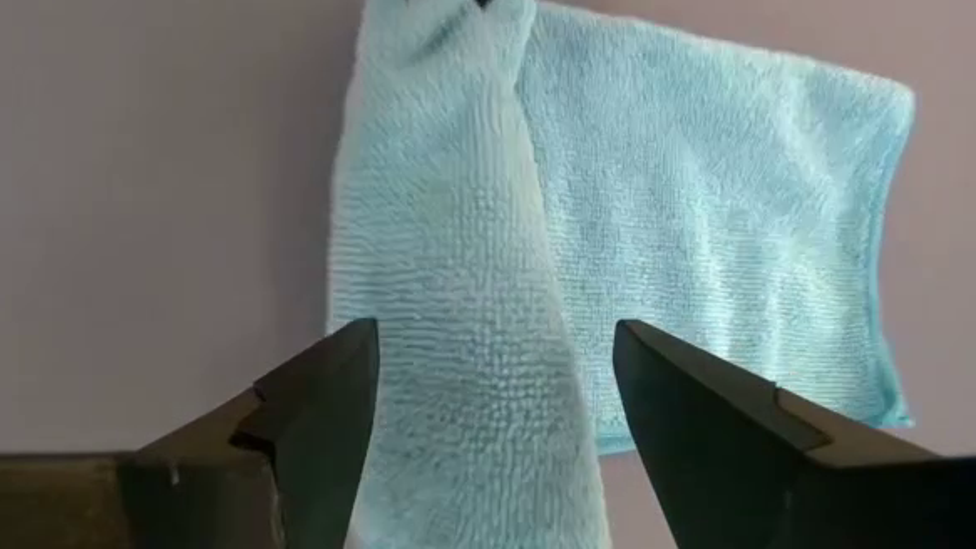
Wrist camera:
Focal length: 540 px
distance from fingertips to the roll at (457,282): 2 centimetres
